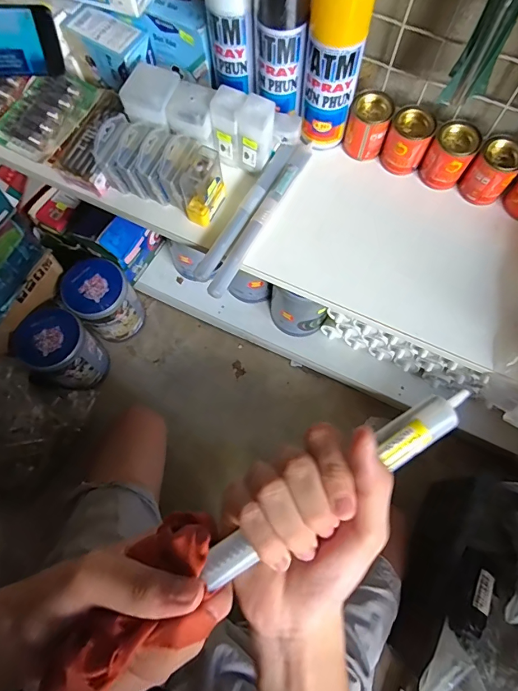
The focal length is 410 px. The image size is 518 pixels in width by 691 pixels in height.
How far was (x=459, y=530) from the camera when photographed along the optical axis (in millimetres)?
598

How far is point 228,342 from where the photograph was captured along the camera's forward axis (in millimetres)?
885

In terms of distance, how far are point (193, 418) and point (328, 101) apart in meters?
0.606

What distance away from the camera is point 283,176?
0.560 m

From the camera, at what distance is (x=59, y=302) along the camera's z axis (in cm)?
74.9

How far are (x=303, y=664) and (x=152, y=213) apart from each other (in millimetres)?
530

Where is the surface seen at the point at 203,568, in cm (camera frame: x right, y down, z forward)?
(-2.9, 11.8, 21.9)

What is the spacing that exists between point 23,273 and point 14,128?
0.759ft

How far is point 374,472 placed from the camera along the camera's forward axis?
21.0 centimetres

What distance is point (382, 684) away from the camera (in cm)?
67.4

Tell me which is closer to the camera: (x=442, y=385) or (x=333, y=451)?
(x=333, y=451)

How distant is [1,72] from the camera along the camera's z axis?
0.555 metres

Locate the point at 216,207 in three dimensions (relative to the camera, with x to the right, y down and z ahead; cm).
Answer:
(-5.8, -18.9, 56.8)

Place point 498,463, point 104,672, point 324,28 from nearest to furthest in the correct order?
1. point 104,672
2. point 324,28
3. point 498,463

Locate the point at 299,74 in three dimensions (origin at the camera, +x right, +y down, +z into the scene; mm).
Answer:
(51, -339, 516)

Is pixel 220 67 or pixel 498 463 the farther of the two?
pixel 498 463

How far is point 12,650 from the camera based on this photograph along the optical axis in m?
0.230

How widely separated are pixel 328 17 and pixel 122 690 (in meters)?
0.584

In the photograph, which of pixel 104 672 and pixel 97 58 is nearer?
pixel 104 672

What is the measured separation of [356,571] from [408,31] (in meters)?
0.596

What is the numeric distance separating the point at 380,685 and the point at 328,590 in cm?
64.1

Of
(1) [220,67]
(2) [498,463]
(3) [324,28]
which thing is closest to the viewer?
(3) [324,28]

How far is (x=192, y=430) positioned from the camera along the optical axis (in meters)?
0.847
